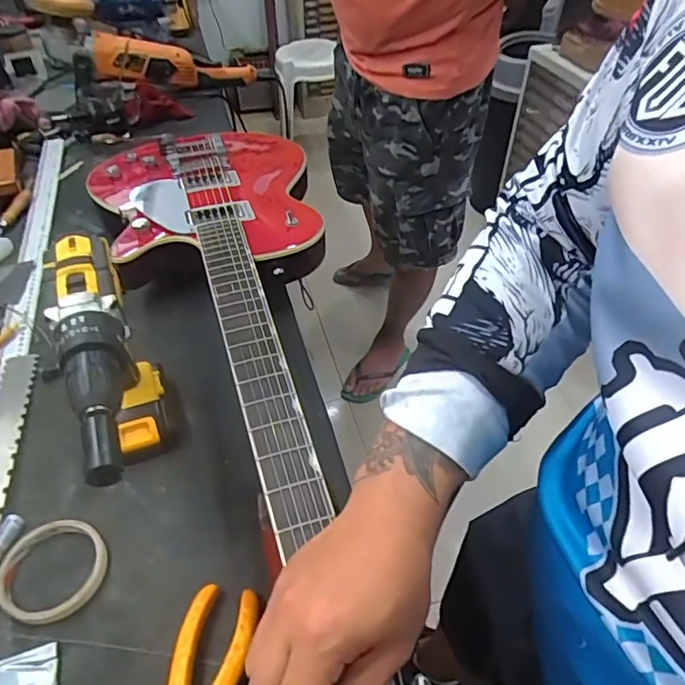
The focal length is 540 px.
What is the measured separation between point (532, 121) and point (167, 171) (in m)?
1.350

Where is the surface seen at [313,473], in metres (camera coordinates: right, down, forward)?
(-0.022, 0.100, 0.408)

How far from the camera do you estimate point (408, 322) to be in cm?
158.6

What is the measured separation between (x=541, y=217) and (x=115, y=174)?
677 millimetres

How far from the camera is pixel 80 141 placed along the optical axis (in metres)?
1.007

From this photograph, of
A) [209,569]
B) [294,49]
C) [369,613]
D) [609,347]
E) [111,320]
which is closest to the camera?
[609,347]

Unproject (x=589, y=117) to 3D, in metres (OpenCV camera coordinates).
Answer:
(0.131, -0.119, 0.291)

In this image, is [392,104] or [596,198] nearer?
[596,198]

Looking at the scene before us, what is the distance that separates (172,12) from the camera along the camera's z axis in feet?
4.439

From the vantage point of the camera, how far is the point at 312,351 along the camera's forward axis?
5.152 ft

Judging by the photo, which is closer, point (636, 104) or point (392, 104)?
point (636, 104)

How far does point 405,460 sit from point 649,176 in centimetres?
18.5

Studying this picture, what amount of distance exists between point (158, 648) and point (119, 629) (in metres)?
0.038

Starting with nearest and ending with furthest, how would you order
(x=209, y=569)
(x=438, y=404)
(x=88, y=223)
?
(x=438, y=404)
(x=209, y=569)
(x=88, y=223)

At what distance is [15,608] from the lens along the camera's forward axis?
429 millimetres

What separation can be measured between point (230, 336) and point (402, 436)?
250 millimetres

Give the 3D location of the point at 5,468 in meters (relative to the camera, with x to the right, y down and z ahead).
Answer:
(-0.329, 0.123, 0.518)

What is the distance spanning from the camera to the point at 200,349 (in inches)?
24.50

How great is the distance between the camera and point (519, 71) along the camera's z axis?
1645 millimetres

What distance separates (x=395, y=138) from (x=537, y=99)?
0.756 m

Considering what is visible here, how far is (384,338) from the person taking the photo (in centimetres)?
158.4

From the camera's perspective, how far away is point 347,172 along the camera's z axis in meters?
1.377

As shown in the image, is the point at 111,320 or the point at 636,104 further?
the point at 111,320
